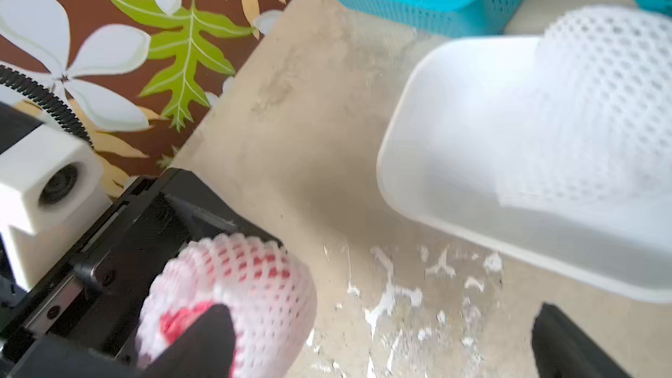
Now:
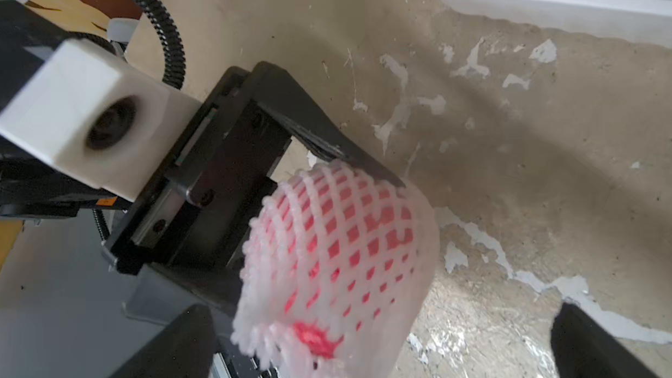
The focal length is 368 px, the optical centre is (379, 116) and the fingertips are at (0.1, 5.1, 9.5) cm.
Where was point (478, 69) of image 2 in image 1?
[446, 269]
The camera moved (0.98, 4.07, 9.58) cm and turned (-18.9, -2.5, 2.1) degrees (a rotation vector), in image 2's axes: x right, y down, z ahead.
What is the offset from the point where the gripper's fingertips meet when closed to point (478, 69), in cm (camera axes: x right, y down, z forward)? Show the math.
In image 1: (446, 269)
Lens distortion: small, but non-square pixels can throw off triangulation
Estimated depth ~ 24.2 cm
Right of the camera ~ 6.5 cm
Down from the camera ~ -2.9 cm
Offset = (right, down, depth) - fingertips = (6.5, -2.9, 24.2) - (0.1, 5.1, 9.5) = (6.4, -8.0, 14.7) cm
Between the fingers? no
